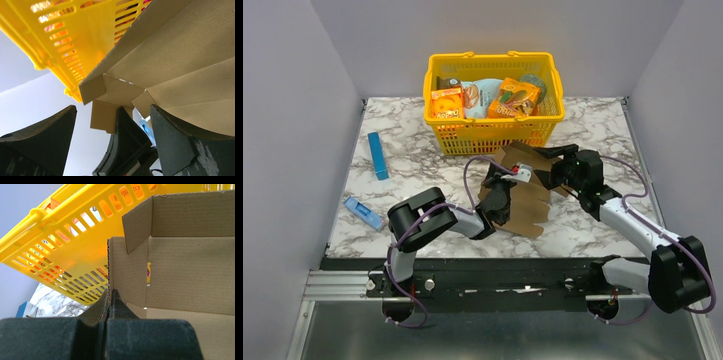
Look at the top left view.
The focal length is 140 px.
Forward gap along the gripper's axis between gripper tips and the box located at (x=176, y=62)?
6.6 centimeters
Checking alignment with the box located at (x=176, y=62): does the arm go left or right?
right
